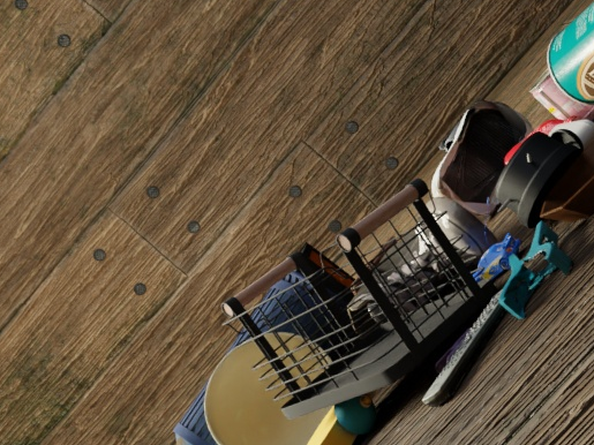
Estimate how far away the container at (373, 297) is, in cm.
100.8
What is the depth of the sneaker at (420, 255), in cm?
114.1
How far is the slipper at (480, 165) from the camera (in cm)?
142.7
